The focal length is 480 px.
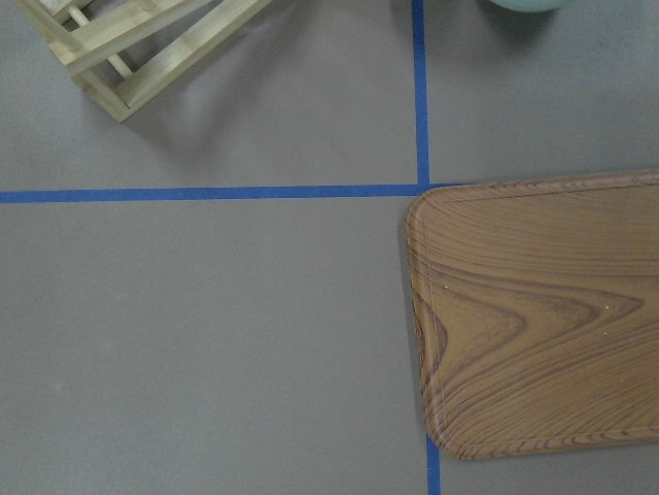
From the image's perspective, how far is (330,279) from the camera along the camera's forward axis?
397 mm

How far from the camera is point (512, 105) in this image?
409mm

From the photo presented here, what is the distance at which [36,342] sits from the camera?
393 mm

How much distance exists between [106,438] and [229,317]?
0.138 m

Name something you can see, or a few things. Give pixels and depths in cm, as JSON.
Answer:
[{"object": "brown wooden board", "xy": [535, 321], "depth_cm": 38.3}]

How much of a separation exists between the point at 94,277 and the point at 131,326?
0.051 m

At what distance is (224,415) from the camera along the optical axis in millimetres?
388

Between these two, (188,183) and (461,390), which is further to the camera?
(188,183)

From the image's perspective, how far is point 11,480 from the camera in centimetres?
38.3

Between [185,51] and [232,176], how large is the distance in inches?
4.30

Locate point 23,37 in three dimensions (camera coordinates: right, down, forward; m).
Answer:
(-0.267, -0.185, 0.415)

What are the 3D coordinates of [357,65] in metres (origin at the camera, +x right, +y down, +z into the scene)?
(0.024, -0.159, 0.412)

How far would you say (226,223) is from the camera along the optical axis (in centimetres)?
40.1

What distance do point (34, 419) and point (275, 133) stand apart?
0.306m

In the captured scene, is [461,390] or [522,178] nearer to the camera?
[461,390]

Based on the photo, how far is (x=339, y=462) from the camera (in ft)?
1.259

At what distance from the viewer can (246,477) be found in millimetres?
383
